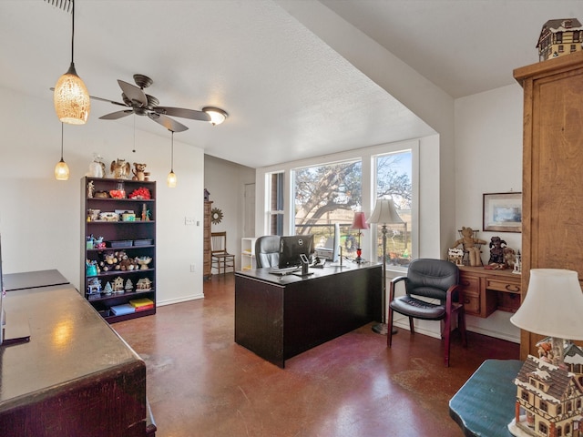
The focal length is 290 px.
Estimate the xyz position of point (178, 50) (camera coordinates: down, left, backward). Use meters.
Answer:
(-1.39, 0.93, -2.40)

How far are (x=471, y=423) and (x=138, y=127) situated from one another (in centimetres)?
492

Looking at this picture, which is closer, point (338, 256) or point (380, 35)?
point (380, 35)

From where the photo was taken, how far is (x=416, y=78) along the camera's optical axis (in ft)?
10.2

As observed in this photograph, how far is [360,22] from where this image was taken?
7.64ft

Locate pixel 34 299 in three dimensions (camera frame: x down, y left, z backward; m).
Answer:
(0.56, 1.78, -2.01)

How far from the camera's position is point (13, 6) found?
2154 mm

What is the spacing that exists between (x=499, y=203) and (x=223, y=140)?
3.83 m

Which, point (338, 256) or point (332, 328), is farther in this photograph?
point (338, 256)

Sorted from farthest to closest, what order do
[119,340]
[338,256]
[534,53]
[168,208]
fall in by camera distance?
[168,208], [338,256], [534,53], [119,340]

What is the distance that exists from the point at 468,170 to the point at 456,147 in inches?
13.9

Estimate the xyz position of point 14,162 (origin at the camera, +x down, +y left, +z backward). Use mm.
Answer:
(-693, 3429, -3590)

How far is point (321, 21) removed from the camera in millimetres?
2113

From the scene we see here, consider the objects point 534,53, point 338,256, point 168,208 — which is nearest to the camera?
point 534,53

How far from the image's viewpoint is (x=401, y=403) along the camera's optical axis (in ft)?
7.18

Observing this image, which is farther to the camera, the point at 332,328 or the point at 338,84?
the point at 332,328

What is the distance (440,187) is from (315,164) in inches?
81.6

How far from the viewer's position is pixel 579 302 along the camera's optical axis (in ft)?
3.15

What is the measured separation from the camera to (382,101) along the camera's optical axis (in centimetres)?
286

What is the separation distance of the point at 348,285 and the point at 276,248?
3.77 feet

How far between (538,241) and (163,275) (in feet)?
15.4

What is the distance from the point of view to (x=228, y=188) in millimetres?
7289

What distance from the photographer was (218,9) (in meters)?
1.94
